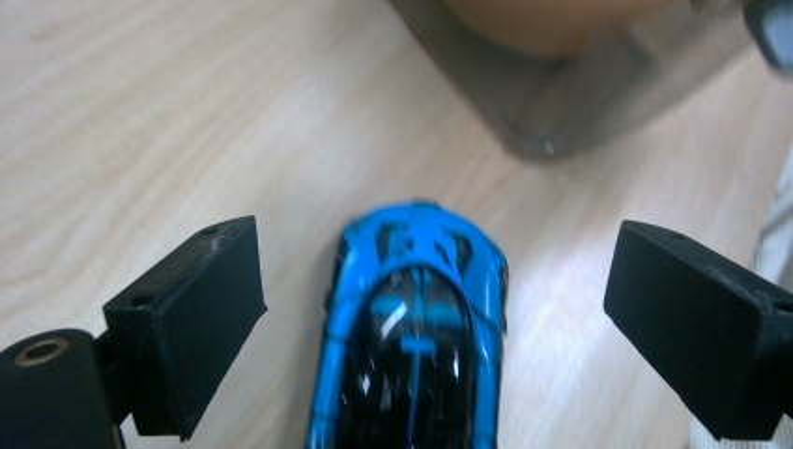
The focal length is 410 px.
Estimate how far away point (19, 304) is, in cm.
15.7
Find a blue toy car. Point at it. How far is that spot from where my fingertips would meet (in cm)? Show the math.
Where the fingertips would meet: at (431, 251), depth ~ 11.4 cm
Blue toy car: at (406, 393), depth ~ 13.1 cm
Forward = object depth - fingertip depth = 13.1 - 11.4 = 1.7 cm
Right of the fingertips ~ -0.6 cm
Down from the fingertips ~ 4.7 cm
Distance = sqrt(forward**2 + right**2 + down**2) = sqrt(1.7**2 + (-0.6)**2 + 4.7**2) = 5.0 cm
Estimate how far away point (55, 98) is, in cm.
19.4
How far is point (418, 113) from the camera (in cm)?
21.0
